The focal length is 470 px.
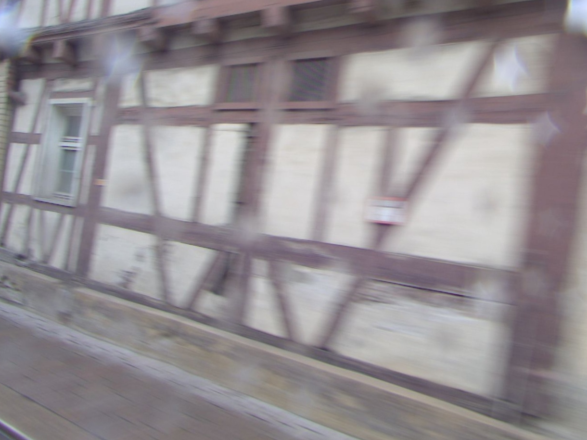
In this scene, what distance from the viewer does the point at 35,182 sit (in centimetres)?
695

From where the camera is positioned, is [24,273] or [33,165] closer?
[24,273]

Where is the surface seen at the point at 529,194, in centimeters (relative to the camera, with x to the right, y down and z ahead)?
(156, -16, 297)

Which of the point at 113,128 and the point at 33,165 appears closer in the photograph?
the point at 113,128

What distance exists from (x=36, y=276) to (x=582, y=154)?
6278 mm

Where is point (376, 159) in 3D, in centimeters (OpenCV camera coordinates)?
(66, -46, 375)

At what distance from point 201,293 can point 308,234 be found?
4.40 ft

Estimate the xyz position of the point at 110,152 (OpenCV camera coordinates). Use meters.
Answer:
(-2.08, -0.74, 5.89)

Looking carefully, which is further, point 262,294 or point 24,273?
point 24,273

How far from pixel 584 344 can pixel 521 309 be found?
0.41 m

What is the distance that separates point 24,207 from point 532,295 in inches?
268

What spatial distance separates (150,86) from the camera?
5645mm

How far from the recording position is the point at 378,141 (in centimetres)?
374

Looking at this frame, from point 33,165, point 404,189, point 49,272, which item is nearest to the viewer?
point 404,189

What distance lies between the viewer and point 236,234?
4.56m

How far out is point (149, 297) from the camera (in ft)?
17.1

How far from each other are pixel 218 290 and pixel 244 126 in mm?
1557

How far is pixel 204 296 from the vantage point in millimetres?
4651

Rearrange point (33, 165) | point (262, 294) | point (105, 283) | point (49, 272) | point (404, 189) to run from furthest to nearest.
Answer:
point (33, 165) → point (49, 272) → point (105, 283) → point (262, 294) → point (404, 189)

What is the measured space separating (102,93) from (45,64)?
1592 millimetres

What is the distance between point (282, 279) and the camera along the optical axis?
417 cm

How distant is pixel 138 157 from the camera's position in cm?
559

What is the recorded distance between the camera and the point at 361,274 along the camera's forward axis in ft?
12.0
